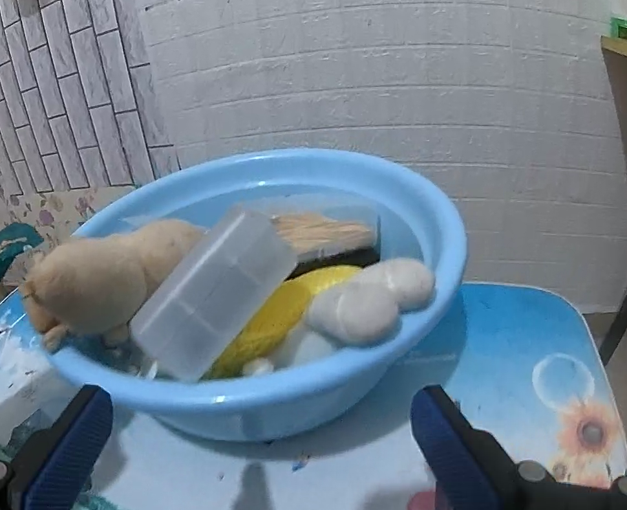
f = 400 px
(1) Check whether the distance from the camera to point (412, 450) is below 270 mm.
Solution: Yes.
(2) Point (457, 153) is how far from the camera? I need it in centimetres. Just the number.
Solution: 71.1
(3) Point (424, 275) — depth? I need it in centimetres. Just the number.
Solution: 14.4
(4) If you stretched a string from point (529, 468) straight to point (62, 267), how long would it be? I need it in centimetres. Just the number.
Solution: 16.7
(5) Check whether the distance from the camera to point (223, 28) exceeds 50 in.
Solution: No.
